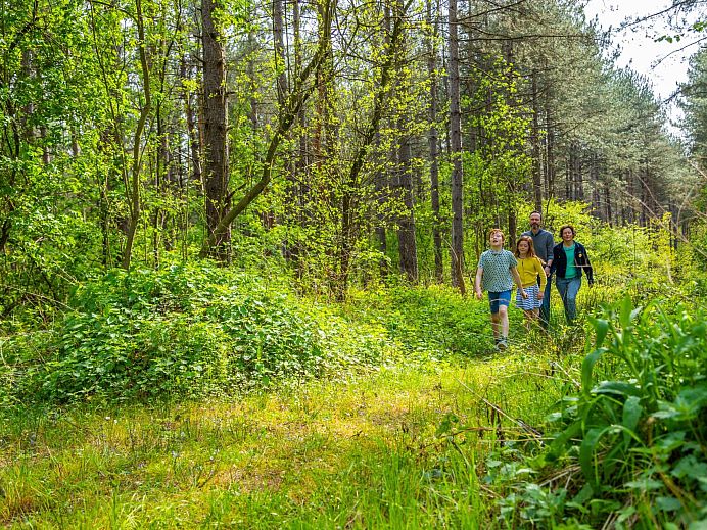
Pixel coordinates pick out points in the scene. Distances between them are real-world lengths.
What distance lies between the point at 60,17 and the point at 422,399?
8941 millimetres

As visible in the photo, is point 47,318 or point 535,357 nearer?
point 535,357

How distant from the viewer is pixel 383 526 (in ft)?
7.13

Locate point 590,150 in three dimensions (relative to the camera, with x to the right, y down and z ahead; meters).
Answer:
(19.43, -9.40, 39.59)

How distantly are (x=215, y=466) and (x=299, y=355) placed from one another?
285 cm

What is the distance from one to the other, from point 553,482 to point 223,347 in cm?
421

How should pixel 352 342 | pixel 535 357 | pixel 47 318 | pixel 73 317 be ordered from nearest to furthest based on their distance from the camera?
pixel 535 357 < pixel 73 317 < pixel 352 342 < pixel 47 318

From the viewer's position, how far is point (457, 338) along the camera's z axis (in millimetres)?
8849

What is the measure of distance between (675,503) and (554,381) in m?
2.35

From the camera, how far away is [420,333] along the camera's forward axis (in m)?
9.11

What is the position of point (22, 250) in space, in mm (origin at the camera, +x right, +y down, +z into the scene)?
(-5728, -248, 8454)

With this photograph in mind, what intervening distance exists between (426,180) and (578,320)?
65.9 feet

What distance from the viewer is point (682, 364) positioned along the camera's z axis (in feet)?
5.84

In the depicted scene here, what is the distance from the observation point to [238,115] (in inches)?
348

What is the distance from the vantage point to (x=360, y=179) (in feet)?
38.5

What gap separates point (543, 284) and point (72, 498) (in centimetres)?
718

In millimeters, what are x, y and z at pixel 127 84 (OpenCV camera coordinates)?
(-5260, -4206, 11317)

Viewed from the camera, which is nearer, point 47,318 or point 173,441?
point 173,441

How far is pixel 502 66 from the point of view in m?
20.8

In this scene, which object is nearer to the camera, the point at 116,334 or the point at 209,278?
the point at 116,334

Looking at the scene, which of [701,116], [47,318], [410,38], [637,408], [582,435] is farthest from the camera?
[701,116]

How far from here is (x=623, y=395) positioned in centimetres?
198

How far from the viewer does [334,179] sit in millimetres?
11591
